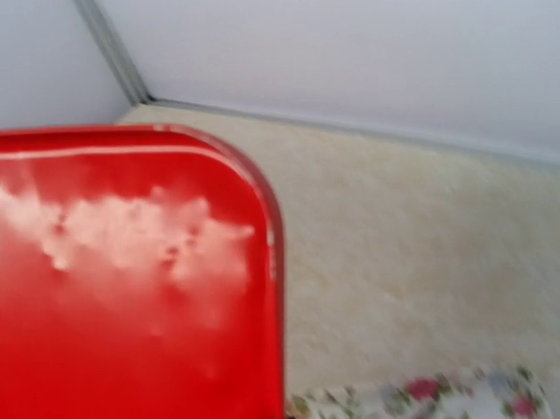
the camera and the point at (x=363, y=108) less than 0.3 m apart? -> no
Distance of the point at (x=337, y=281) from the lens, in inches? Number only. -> 17.9
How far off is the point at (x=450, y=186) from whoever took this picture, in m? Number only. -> 0.501
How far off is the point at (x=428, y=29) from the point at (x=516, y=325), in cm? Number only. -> 33.2
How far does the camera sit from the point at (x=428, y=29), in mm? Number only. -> 486
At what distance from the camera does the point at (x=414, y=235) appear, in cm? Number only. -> 46.8
